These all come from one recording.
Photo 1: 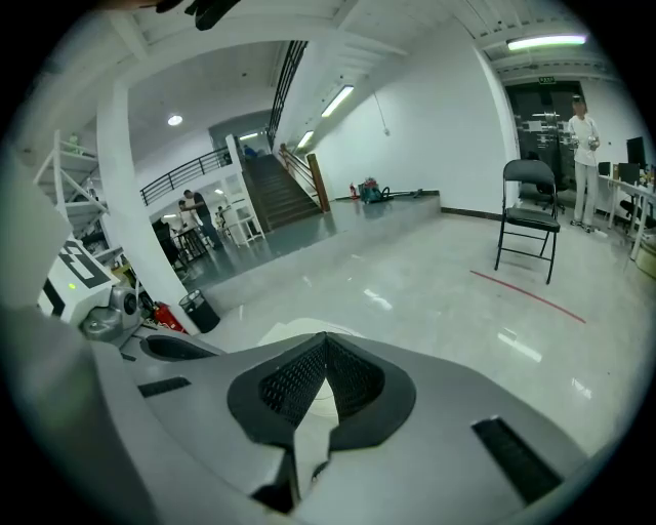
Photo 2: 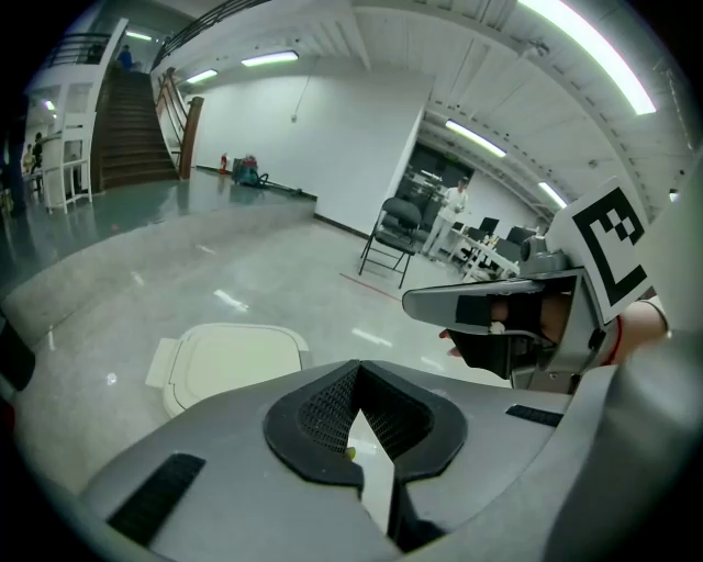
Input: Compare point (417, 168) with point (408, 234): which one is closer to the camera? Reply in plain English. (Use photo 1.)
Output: Point (408, 234), it seems.
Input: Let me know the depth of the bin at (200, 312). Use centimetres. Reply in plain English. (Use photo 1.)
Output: 101 cm from the camera.
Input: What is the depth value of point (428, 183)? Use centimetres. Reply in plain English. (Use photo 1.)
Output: 219 cm from the camera.
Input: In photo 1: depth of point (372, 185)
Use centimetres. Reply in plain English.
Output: It's roughly 275 cm from the lens.
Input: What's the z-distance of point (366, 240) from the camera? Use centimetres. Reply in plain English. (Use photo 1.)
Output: 170 cm, roughly.
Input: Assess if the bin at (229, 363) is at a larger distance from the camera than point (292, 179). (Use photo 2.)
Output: No.
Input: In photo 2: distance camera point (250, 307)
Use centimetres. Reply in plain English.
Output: It's about 80 cm away.
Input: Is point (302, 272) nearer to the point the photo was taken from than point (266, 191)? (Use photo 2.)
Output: Yes.
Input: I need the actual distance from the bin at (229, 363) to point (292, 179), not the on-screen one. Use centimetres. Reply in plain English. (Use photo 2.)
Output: The distance is about 316 cm.
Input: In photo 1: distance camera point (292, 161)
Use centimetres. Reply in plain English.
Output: The depth is 408 cm.
